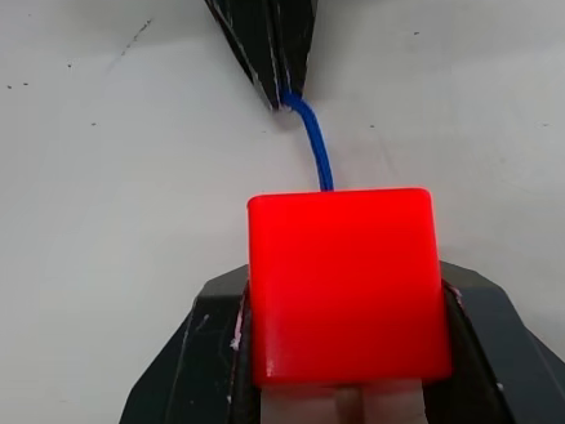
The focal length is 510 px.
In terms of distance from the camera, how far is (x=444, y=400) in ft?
0.245

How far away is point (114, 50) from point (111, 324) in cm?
7.4

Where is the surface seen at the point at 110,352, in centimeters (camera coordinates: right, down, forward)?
(-3.5, 2.9, 10.1)

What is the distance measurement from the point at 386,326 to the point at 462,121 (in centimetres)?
6.7

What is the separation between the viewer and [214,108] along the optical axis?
12.4 cm

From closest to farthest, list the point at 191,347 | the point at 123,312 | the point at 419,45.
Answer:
the point at 191,347 < the point at 123,312 < the point at 419,45

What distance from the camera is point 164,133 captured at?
12.3 cm

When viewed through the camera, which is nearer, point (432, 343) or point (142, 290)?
point (432, 343)

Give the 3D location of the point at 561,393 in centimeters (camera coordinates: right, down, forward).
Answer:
(3.4, 2.2, 5.9)

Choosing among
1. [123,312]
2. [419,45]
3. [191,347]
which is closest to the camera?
[191,347]

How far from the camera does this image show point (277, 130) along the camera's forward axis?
11.9cm

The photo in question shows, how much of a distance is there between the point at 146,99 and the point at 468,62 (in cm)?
8.1

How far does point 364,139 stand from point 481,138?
2.8 centimetres

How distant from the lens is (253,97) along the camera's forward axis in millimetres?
124

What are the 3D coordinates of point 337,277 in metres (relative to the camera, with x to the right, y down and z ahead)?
(0.008, 0.010, 0.075)

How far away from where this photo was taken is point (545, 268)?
0.338ft

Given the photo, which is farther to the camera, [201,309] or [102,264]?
[102,264]

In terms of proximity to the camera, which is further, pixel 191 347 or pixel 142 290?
pixel 142 290

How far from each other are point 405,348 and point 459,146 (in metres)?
0.062

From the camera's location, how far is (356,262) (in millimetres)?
76

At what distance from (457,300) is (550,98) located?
0.075 m

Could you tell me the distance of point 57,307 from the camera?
0.346ft

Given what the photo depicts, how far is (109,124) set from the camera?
12.6 centimetres
